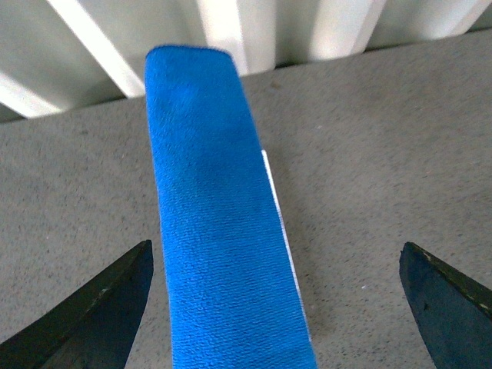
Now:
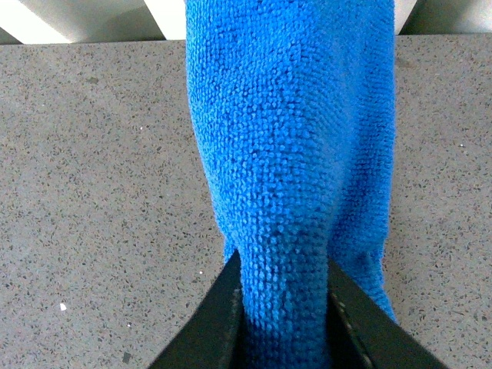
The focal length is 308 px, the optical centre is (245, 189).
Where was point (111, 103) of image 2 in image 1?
[99, 144]
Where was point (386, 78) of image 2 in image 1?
[238, 100]
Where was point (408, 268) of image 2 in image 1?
[300, 203]
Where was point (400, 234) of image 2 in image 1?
[292, 184]
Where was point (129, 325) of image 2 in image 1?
hidden
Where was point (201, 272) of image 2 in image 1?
hidden
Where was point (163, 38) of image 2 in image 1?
[126, 97]
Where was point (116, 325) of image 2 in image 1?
hidden
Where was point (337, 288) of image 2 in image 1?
on the gripper
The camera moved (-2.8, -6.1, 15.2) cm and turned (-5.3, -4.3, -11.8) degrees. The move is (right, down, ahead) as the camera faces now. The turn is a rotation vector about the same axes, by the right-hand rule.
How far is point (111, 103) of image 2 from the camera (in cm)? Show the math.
Match in image 1: (99, 144)
Lens distortion: small
Without the rotation = (99, 144) rotated by (5.3, 4.3, 11.8) degrees = (138, 90)
Shift in x = 138 - 111 = 27 px
Pixels from centre = 138 - 245 = -107 px
Depth = (focal length * move right - pixels from centre * move ahead) / shift = (308 * (-2.8) - (-107) * 15.2) / 27 = (-862.4 - (-1626.4)) / 27 = 764 / 27 = 28.3 cm
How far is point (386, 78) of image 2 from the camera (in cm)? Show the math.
Match in image 1: (238, 100)
Lens distortion: small
Without the rotation = (238, 100) rotated by (5.3, 4.3, 11.8) degrees = (283, 71)
Shift in x = 283 - 386 = -103 px
Pixels from centre = 283 - 245 = 38 px
Depth = (focal length * move right - pixels from centre * move ahead) / shift = (308 * (-2.8) - 38 * 15.2) / (-103) = (-862.4 - 577.6) / (-103) = -1440 / (-103) = 14.0 cm
